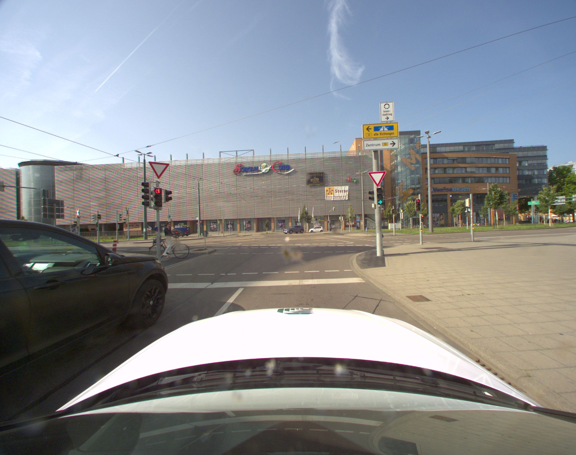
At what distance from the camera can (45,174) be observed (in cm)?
6963

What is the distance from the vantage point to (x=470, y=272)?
585 cm

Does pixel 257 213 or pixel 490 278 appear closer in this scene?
pixel 490 278

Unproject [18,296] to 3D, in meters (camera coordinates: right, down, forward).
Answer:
(-2.24, 0.57, 1.77)

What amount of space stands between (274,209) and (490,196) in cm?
4855

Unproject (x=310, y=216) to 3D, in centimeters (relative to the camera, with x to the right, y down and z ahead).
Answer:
(562, -281, 6530)

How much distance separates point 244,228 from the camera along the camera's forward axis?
6659 centimetres

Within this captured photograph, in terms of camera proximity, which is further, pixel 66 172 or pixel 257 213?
pixel 66 172

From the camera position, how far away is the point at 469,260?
7.55 m

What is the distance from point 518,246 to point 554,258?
4230mm

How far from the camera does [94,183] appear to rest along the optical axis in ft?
227

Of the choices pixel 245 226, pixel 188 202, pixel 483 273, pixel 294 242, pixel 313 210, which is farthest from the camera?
pixel 188 202

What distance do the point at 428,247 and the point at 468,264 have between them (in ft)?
19.2

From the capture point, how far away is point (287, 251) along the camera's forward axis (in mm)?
12963

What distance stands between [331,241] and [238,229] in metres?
51.7

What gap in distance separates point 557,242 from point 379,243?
8.88 meters

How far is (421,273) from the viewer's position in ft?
20.2

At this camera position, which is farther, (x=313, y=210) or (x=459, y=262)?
(x=313, y=210)

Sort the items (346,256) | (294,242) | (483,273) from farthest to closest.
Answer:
(294,242), (346,256), (483,273)

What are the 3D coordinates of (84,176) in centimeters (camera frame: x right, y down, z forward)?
(-6757, -1615, 7024)

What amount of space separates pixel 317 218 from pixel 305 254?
54.2 meters

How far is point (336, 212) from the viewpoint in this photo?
64.1m

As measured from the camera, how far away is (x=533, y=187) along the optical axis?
74.2 meters
